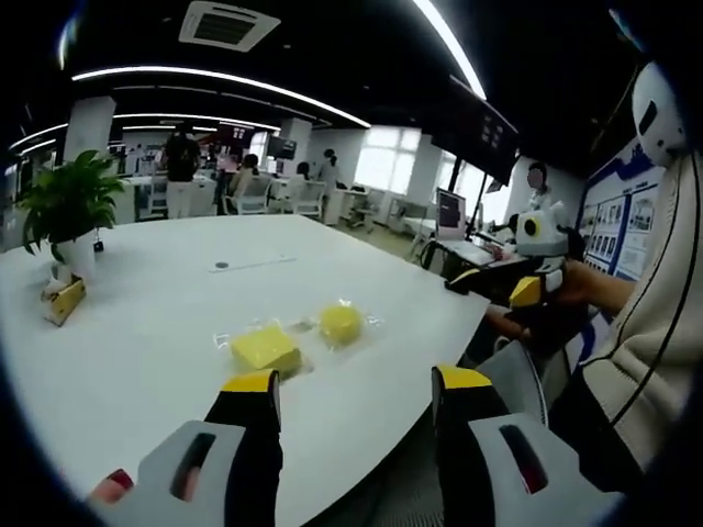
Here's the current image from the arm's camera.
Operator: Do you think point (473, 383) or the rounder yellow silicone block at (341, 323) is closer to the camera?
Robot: point (473, 383)
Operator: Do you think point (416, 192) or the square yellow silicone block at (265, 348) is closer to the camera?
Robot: square yellow silicone block at (265, 348)
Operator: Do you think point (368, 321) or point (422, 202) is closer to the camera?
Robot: point (368, 321)
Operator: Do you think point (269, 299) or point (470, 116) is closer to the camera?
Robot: point (269, 299)
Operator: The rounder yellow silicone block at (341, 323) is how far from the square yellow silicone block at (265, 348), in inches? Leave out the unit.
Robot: 6.1
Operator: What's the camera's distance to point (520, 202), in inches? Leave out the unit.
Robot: 143.5
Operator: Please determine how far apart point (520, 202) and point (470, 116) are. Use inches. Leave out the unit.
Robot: 157.7
